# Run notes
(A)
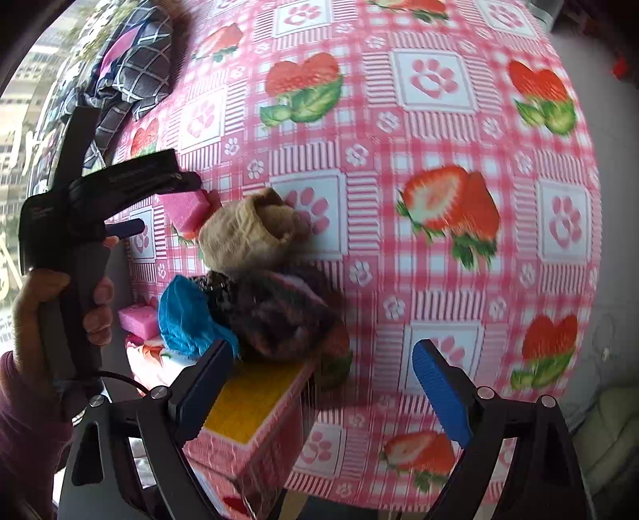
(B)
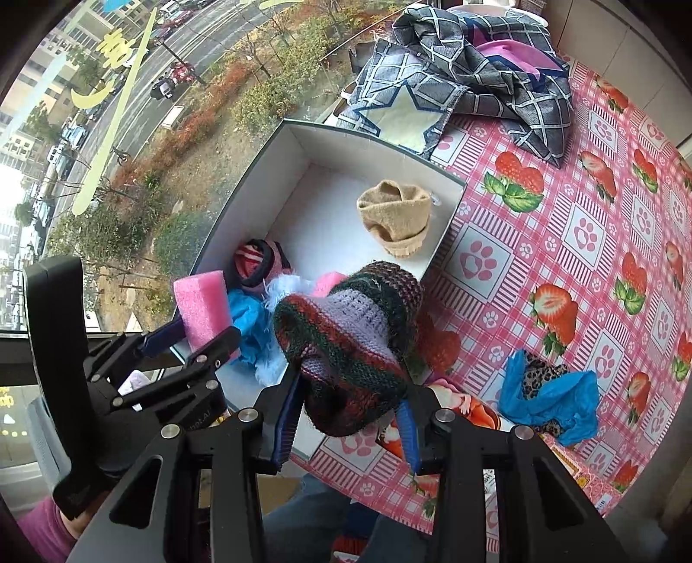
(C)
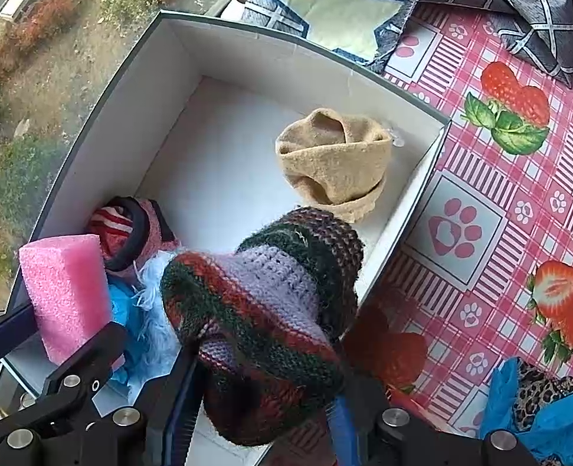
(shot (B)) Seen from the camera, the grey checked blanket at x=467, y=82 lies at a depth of 24.3 cm.
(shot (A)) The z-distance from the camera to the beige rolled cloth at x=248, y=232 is 17.2 cm.
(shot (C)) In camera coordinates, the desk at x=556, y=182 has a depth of 25.2 cm.
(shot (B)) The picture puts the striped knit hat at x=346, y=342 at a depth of 8.9 cm.
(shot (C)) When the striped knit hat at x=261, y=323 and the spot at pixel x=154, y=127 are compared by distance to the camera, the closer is the striped knit hat at x=261, y=323.
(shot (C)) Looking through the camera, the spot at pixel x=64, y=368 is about 11.6 cm away.
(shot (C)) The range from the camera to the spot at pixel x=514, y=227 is 25.5 cm.
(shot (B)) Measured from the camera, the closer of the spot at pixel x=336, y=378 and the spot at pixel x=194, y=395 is the spot at pixel x=336, y=378.
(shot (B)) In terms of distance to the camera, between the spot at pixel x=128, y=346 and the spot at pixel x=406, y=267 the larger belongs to the spot at pixel x=406, y=267.
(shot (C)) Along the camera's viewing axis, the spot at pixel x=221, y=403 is 9.5 cm out.
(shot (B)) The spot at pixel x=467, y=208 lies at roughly 28.6 cm from the camera.
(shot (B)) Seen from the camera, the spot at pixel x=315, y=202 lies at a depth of 32.1 cm.
